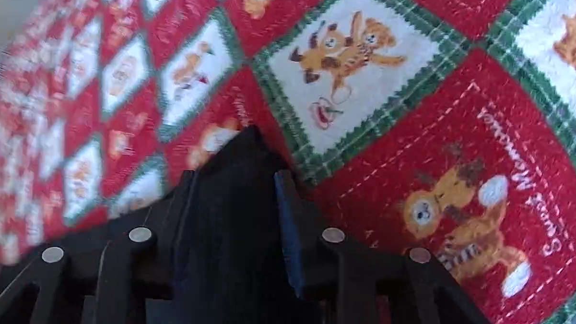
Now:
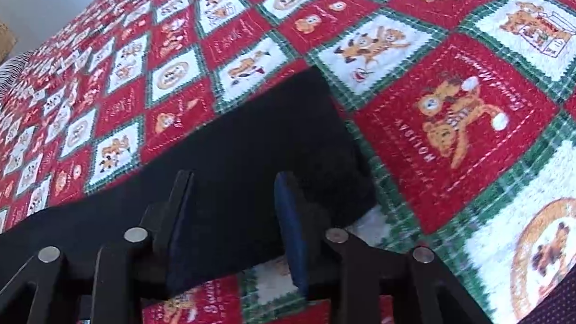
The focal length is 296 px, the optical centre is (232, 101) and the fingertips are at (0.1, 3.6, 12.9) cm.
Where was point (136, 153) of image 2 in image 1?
[98, 184]
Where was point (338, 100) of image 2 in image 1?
[292, 157]
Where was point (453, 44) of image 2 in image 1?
[477, 80]
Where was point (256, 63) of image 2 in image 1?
[200, 65]
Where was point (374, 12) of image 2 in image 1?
out of view
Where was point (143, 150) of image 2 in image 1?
[103, 181]
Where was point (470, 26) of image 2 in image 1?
[506, 43]
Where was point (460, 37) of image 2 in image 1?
[488, 66]
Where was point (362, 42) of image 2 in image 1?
[329, 43]
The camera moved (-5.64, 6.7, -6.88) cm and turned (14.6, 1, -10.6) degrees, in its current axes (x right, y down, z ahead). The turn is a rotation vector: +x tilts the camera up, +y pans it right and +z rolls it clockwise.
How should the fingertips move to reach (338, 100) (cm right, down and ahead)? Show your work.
Same point in image 1: (292, 157)
Lens distortion: small
Corrected for the turn = (292, 157) rotated by (-14.6, -1, 10.6) degrees = (272, 251)
Shift in y = 251 - 100 = 151 px
Pixels from centre = 251 - 101 = 150 px
Depth = (focal length * move down - pixels from centre * move ahead) / shift = (296 * 6.7 - 150 * (-6.88)) / 151 = (1983.2 - (-1032)) / 151 = 3015.2 / 151 = 20.0 cm
Right of the camera ≈ 7.5 cm
Down from the camera ≈ -0.1 cm
Offset = (right, down, depth) - fingertips = (7.5, -0.1, 20.0) - (0.1, 3.6, 12.9) = (7.4, -3.7, 7.1) cm
Would closing now pinch that exact spot? no
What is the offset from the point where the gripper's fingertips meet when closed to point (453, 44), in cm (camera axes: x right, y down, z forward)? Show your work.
Same point in image 1: (477, 80)
Lens distortion: too large to triangulate
Depth by eye ≈ 15.2 cm
Right of the camera ≈ 14.6 cm
Down from the camera ≈ -3.8 cm
Offset = (right, down, depth) - fingertips = (14.6, -3.8, 15.2) - (0.1, 3.6, 12.9) = (14.5, -7.4, 2.3) cm
Would closing now pinch that exact spot? no
